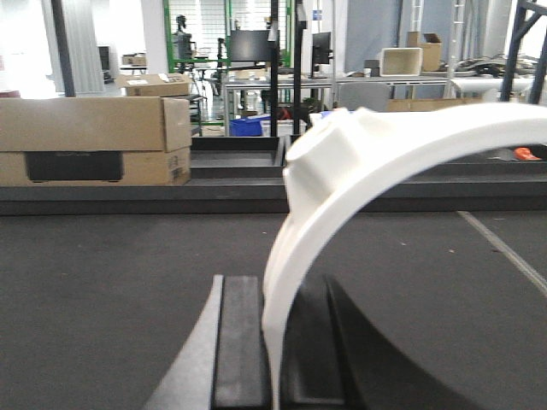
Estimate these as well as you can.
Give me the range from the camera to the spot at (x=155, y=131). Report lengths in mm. Estimated at 1023 mm.
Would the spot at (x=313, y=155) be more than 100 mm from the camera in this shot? no
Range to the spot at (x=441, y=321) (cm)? Depth: 65.9 cm.
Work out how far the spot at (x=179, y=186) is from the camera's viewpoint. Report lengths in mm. 1034 mm.
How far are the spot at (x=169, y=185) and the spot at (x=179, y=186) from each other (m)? I'd say 0.026 m.
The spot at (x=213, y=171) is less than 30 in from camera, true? no
